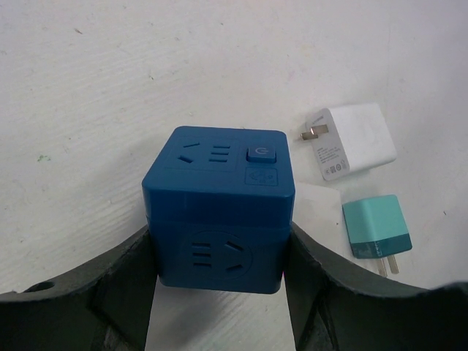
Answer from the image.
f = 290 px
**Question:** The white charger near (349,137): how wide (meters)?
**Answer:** 0.062 meters

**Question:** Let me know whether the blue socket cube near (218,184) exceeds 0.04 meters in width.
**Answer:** Yep

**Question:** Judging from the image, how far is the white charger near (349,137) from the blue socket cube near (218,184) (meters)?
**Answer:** 0.144 meters

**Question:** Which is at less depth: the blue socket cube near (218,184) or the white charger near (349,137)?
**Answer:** The blue socket cube

